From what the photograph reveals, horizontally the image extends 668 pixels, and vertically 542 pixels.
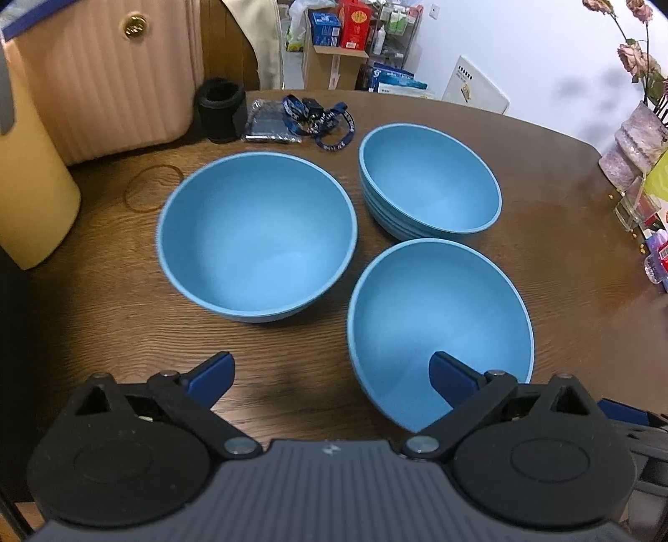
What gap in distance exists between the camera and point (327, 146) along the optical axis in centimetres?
36.0

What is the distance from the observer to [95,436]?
0.161 feet

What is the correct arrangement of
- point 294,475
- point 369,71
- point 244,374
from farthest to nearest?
point 369,71 > point 244,374 > point 294,475

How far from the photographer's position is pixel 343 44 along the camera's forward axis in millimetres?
1362

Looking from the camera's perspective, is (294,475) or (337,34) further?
(337,34)

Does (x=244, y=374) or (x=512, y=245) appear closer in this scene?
(x=244, y=374)

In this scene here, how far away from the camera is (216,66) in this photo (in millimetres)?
451

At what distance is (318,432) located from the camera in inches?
8.55

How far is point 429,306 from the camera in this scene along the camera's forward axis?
0.857ft

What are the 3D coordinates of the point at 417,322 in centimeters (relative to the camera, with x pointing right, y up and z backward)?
(7.2, -3.9, -26.1)

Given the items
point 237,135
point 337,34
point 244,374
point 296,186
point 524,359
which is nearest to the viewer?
point 524,359

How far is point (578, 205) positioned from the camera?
0.422 m

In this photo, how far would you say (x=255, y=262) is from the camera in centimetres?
27.0

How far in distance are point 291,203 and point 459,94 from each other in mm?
1374

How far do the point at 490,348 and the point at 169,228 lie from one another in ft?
0.904

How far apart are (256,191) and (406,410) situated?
0.218m

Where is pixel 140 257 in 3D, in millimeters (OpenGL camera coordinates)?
(-188, 20, -262)

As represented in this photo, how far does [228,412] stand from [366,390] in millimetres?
118

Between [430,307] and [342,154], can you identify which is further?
[342,154]

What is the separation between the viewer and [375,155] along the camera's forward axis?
0.300 meters

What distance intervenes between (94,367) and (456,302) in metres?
0.328

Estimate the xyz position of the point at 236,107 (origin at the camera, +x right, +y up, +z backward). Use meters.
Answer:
(-0.114, 0.199, -0.313)

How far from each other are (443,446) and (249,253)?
0.241 metres
